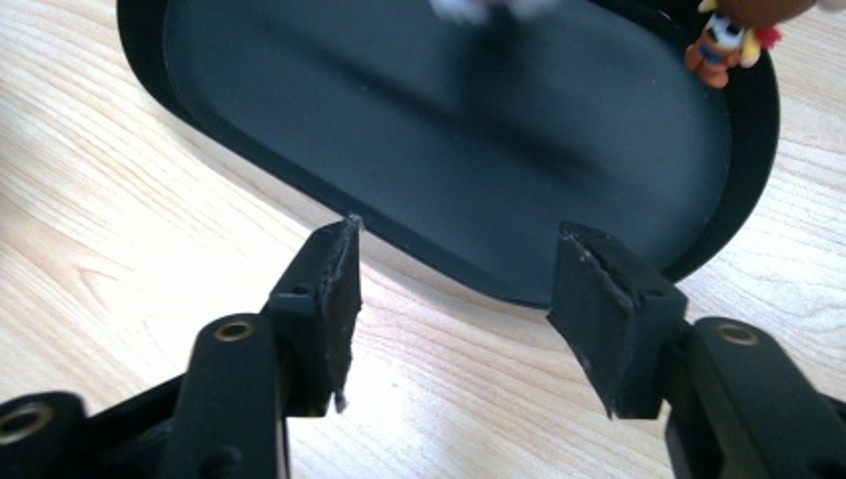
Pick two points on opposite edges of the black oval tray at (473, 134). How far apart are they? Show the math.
Actual size ≈ 22.2 cm
Opposite edges: (238, 153), (773, 153)
Apparent size = 773 − 238 = 535 px
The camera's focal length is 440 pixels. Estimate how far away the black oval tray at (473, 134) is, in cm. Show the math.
Depth = focal length × actual size ÷ apparent size = 440 × 22.2 ÷ 535 = 18.3 cm
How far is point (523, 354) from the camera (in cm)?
18.3
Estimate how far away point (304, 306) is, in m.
0.072
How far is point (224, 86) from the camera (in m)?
0.222
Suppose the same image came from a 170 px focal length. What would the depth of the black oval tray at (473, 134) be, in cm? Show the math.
Depth = focal length × actual size ÷ apparent size = 170 × 22.2 ÷ 535 = 7.1 cm
